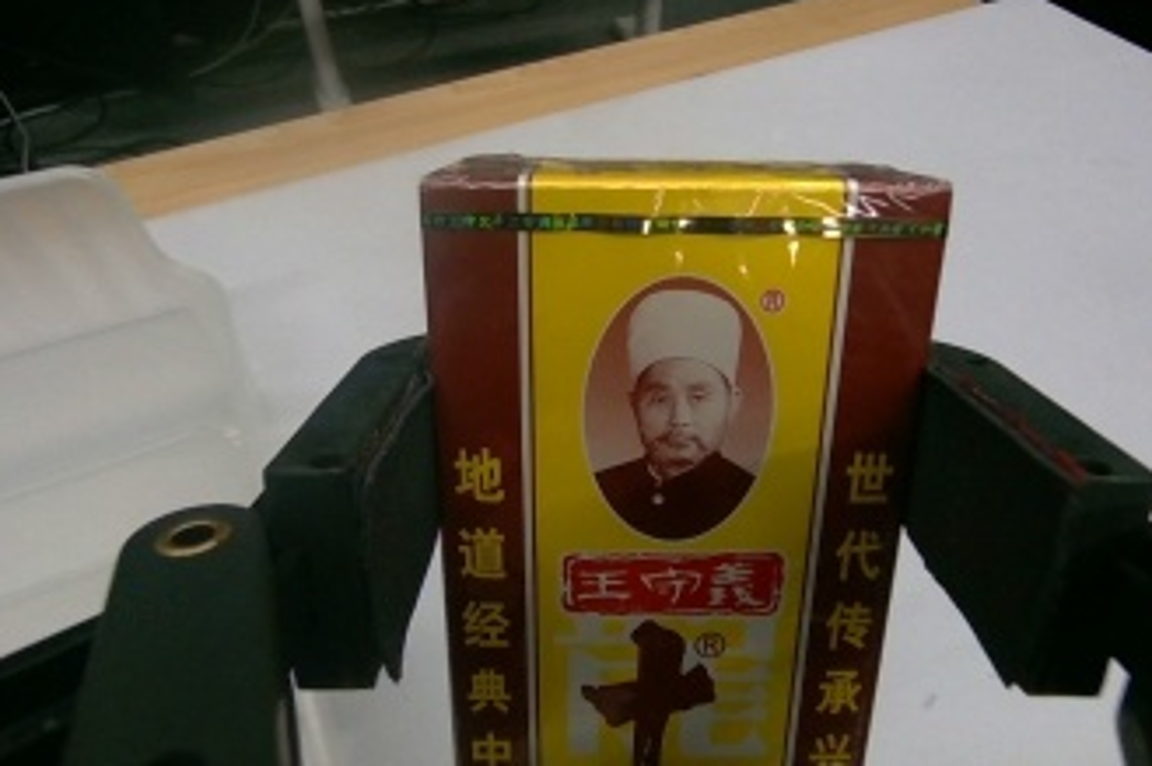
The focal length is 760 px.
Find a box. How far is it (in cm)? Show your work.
Location: (684, 302)
Endpoints: (439, 461), (908, 461)
Span in pixels = 908 − 439 = 469 px
Actual span ≈ 5.2 cm
Distance from the camera = focal length × actual span / span in pixels = 760 × 5.2 / 469 = 8.4 cm
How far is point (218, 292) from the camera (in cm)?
23.8
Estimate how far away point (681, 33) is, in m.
0.50
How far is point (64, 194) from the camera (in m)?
0.22
